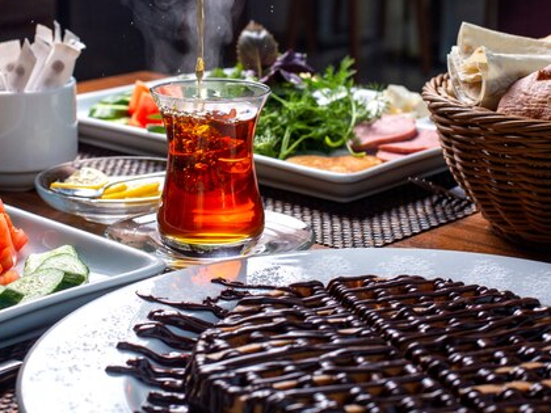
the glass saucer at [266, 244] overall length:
11.2 centimeters.
